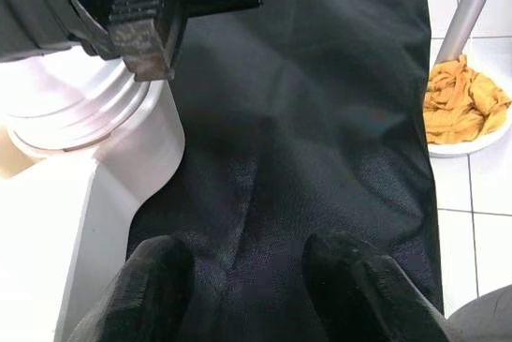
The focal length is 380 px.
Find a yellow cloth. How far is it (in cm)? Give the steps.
Pixel: (465, 108)
Endpoints: (459, 60), (472, 140)
Size in pixels = sqrt((472 - 459)^2 + (140 - 60)^2) = 81 px
Physical size: about 18.9 cm
Distance from the camera = focal length * physical size / size in pixels = 380 * 18.9 / 81 = 88.7 cm
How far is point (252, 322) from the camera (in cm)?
11.8
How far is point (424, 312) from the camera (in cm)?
6.2
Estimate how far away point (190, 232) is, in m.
0.140
